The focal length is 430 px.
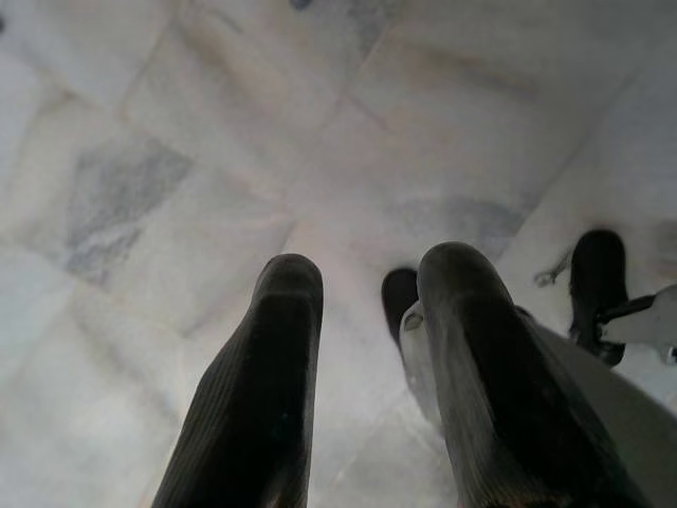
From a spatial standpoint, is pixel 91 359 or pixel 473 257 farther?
pixel 91 359

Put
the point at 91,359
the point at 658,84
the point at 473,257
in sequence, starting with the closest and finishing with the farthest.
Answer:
the point at 473,257
the point at 658,84
the point at 91,359

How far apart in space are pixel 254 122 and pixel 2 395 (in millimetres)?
587

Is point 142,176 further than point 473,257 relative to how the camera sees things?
Yes

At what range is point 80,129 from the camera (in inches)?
25.41

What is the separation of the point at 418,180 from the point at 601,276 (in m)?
0.28

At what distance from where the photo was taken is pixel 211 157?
2.084 ft

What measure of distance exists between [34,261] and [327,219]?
1.512 ft

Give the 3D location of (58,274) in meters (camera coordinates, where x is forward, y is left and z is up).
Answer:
(0.662, 0.439, -0.033)

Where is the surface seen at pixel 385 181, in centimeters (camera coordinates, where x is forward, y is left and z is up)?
(62.2, -6.2, 10.3)

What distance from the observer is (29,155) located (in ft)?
2.14

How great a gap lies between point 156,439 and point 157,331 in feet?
0.56

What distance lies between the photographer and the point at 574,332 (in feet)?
1.92

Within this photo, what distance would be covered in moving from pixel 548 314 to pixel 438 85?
1.198 feet

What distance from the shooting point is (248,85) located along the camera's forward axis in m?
0.63

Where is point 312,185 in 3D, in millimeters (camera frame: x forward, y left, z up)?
(628, 44, 98)

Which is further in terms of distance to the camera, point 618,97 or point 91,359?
point 91,359

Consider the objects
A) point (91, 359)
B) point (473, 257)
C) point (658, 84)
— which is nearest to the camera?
point (473, 257)

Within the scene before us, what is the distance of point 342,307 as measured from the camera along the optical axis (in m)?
0.64

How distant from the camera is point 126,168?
2.114 ft

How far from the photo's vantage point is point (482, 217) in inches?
24.30

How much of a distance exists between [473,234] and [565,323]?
0.19 m

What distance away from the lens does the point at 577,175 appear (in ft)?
1.99
